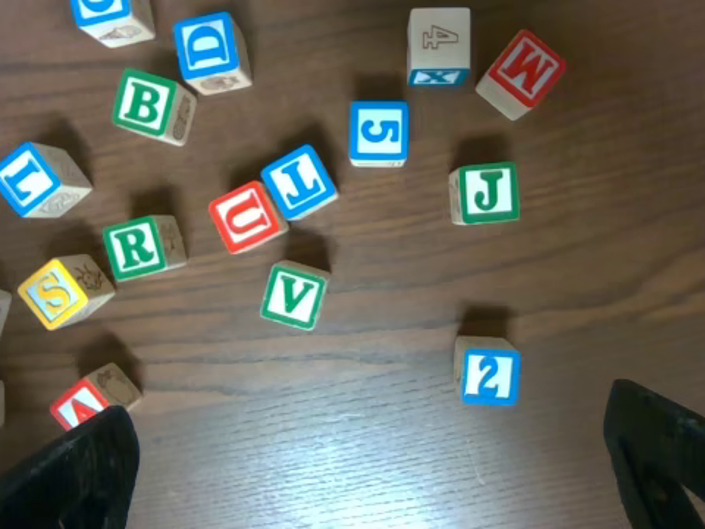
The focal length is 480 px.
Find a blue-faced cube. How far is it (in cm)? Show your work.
Pixel: (378, 116)
Endpoints: (379, 102), (379, 166)
Size in pixels = 166 - 102 = 64 px
Physical size ≈ 3.3 cm
Distance from the camera = focal length × physical size / size in pixels = 480 × 3.3 / 64 = 24.8 cm
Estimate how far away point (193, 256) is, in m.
0.28
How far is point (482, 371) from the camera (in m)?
0.25
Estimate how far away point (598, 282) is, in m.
0.28
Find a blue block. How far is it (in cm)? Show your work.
Pixel: (295, 177)
Endpoints: (284, 157), (313, 210)
Size in pixels = √((313 - 284)² + (210 - 157)²) = 60 px
Physical size ≈ 3.1 cm
Distance from the camera = focal length × physical size / size in pixels = 480 × 3.1 / 60 = 24.8 cm
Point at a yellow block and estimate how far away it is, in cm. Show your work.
Pixel: (52, 293)
Endpoints: (36, 273), (71, 317)
Size in pixels = √((71 - 36)² + (317 - 273)²) = 56 px
Physical size ≈ 3.0 cm
Distance from the camera = focal length × physical size / size in pixels = 480 × 3.0 / 56 = 25.7 cm
